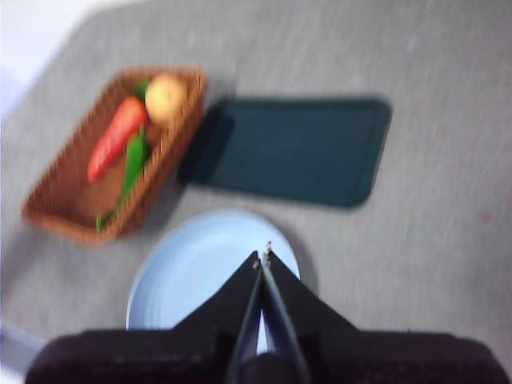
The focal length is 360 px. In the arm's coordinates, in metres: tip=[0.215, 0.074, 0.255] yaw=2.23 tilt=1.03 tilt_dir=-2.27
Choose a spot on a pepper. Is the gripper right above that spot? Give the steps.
Pepper: pixel (138, 151)
Where the gripper would land: (352, 382)
Gap right in the image ≈ -0.256 m
Gap up in the image ≈ 0.295 m
Image right, in the arm's axes = (cos(yaw), sin(yaw)) = (cos(2.23), sin(2.23)) = (-0.612, 0.790)
Image up, in the arm's axes = (-sin(yaw), cos(yaw)) = (-0.790, -0.612)
Move = gap right × image right + gap up × image up = -0.256 × (-0.612, 0.790) + 0.295 × (-0.790, -0.612) = (-0.076, -0.383) m
New position = tip + move = (0.215, 0.074) + (-0.076, -0.383) = (0.139, -0.309) m
Distance to move = √((-0.076)² + (-0.383)²) = 0.390 m
Lined up (within 0.02 m)? 0.390 ≥ 0.02, so no
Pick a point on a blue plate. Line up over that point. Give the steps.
Blue plate: pixel (194, 260)
Where the gripper would land: (352, 382)
Gap right in the image ≈ -0.171 m
Gap up in the image ≈ 0.137 m
Image right, in the arm's axes = (cos(yaw), sin(yaw)) = (cos(2.23), sin(2.23)) = (-0.612, 0.790)
Image up, in the arm's axes = (-sin(yaw), cos(yaw)) = (-0.790, -0.612)
Move = gap right × image right + gap up × image up = -0.171 × (-0.612, 0.790) + 0.137 × (-0.790, -0.612) = (-0.004, -0.219) m
New position = tip + move = (0.215, 0.074) + (-0.004, -0.219) = (0.211, -0.145) m
Distance to move = √((-0.004)² + (-0.219)²) = 0.219 m
Lined up already (within 0.02 m)? 0.219 ≥ 0.02, so no
